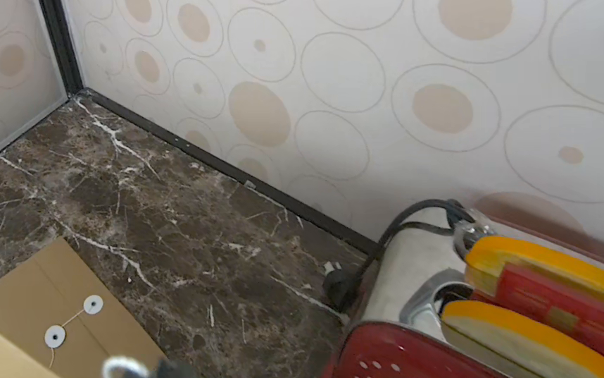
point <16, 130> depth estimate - 815 mm.
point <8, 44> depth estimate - 726 mm.
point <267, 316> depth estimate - 616 mm.
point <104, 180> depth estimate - 719 mm.
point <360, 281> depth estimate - 603 mm.
